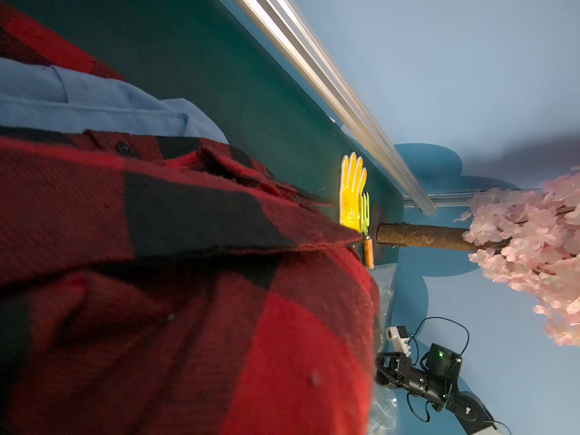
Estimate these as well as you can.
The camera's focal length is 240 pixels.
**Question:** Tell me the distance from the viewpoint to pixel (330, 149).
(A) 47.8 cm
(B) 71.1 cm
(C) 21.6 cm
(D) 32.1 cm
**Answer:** (A) 47.8 cm

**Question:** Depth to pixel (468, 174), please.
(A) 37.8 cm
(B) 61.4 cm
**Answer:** (B) 61.4 cm

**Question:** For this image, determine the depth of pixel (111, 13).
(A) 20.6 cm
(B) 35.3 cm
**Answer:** (A) 20.6 cm

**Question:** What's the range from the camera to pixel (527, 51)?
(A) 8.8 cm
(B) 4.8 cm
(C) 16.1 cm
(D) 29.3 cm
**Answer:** (D) 29.3 cm

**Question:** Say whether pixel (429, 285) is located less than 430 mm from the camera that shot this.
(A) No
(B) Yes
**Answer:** (A) No

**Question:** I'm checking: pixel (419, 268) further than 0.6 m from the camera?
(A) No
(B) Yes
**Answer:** (B) Yes

